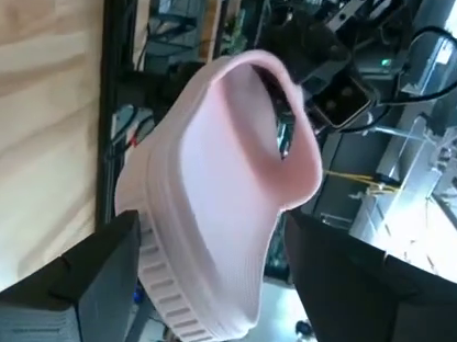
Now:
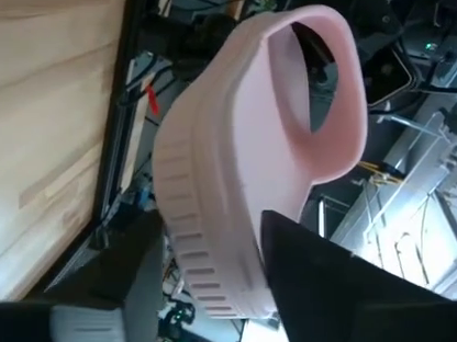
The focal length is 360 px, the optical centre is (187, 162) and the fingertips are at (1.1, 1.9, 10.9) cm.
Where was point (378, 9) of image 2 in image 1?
[324, 40]
